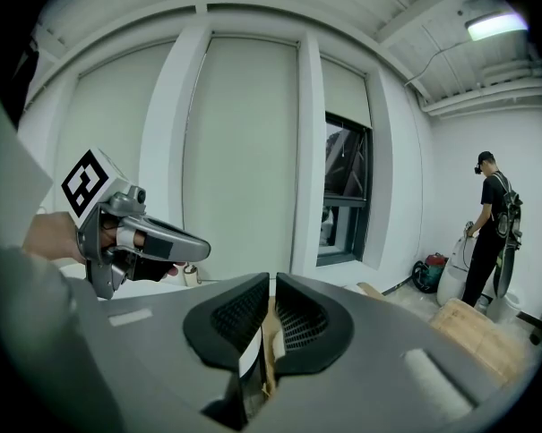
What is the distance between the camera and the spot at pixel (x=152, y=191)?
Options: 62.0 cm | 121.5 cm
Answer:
62.0 cm
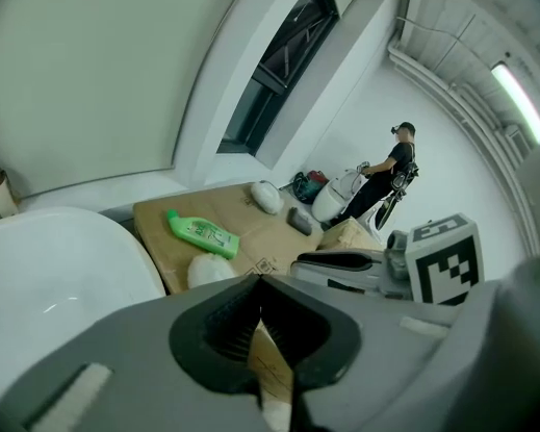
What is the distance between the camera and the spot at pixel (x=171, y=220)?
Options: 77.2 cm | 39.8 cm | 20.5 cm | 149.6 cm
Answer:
39.8 cm
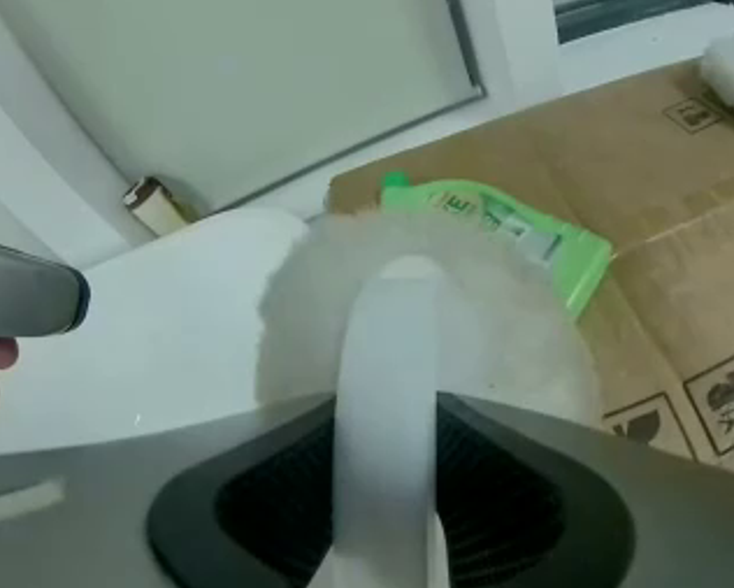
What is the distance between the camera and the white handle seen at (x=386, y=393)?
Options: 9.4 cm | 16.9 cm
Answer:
9.4 cm
